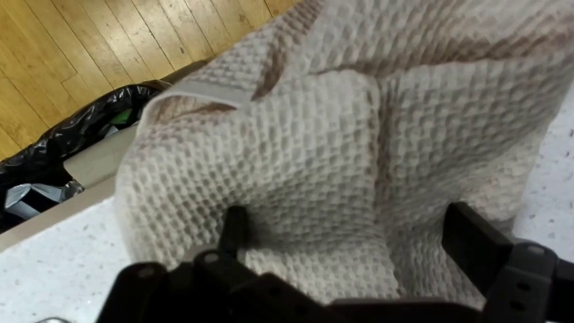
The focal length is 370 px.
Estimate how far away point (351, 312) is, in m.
0.094
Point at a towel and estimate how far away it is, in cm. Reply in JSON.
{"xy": [323, 166], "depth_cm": 12.7}
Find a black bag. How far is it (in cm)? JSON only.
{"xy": [65, 133], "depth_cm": 51.8}
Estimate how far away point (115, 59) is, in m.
0.997
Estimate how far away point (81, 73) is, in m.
1.018
